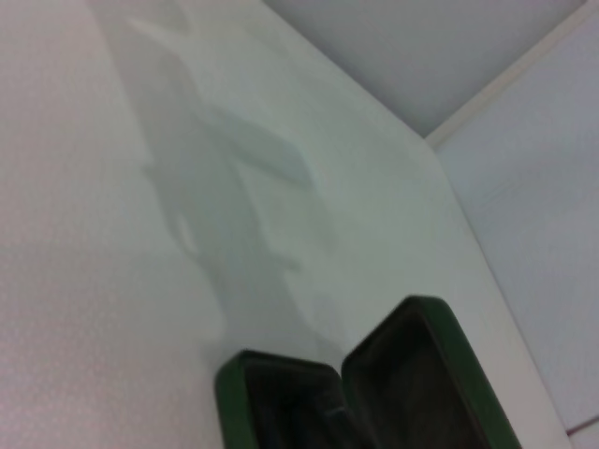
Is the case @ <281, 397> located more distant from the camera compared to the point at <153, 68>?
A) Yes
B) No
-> B
